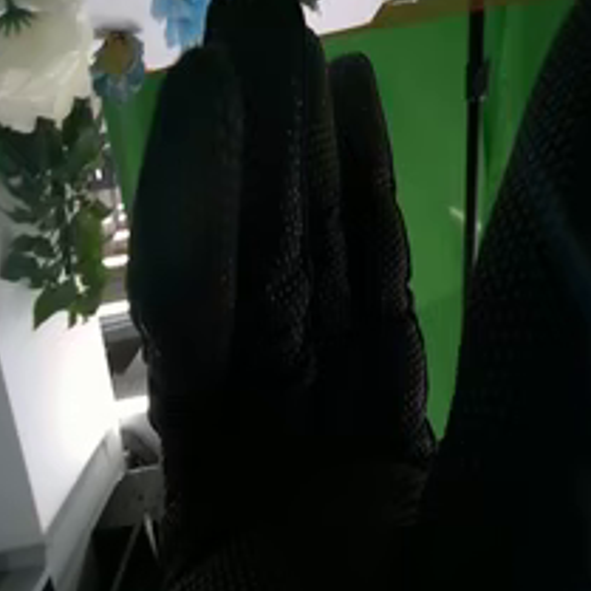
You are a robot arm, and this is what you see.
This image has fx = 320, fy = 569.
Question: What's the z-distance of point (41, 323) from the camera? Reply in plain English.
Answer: Estimated at 2.8 metres.

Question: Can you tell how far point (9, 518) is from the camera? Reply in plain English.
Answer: Approximately 2.8 metres.

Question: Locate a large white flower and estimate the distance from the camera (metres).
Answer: (41, 60), 0.2 metres

